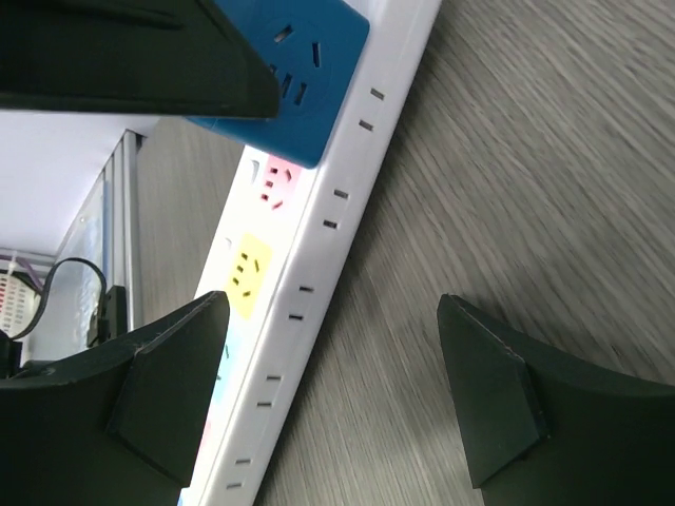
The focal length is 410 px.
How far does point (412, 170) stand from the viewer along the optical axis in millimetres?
177

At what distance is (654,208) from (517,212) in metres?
0.04

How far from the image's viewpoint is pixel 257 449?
0.609ft

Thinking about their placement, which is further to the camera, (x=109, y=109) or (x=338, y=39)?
(x=338, y=39)

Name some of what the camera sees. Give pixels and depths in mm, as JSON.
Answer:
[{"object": "strip", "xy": [316, 253], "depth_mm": 167}, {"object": "plug", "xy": [301, 74], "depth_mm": 139}]

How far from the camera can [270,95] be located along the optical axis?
5.09 inches

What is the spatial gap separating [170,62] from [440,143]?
0.347 ft

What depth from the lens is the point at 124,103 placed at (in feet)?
0.34

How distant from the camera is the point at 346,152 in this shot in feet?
0.52

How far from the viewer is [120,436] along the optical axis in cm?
7.8

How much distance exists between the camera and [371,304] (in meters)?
0.18

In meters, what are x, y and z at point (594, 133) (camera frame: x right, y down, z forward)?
(0.080, -0.037, 0.128)

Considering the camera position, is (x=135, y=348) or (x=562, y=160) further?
(x=562, y=160)

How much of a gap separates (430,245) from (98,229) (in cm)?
45.8

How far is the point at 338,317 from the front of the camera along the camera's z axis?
19.1cm

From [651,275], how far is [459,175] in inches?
2.83

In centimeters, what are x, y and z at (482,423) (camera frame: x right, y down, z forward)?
(3.6, 4.3, 10.3)

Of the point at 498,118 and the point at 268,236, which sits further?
the point at 268,236
